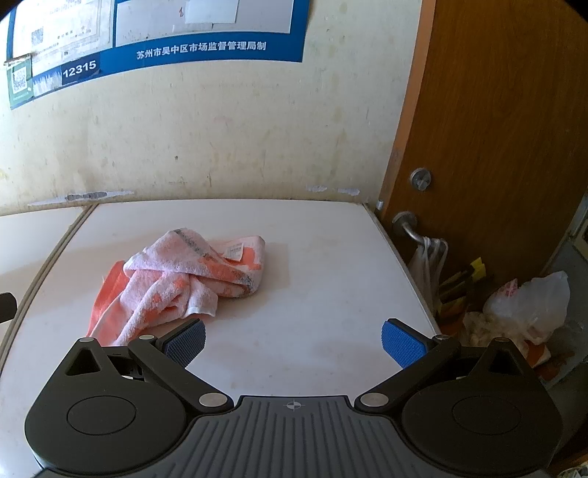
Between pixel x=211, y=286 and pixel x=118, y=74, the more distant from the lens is pixel x=118, y=74.
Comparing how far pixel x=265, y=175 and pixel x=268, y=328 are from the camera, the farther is pixel x=265, y=175.
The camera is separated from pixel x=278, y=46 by 38.5 cm.
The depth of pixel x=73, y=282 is 31.1 cm.
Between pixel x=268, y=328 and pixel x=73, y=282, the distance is 30.5 cm.
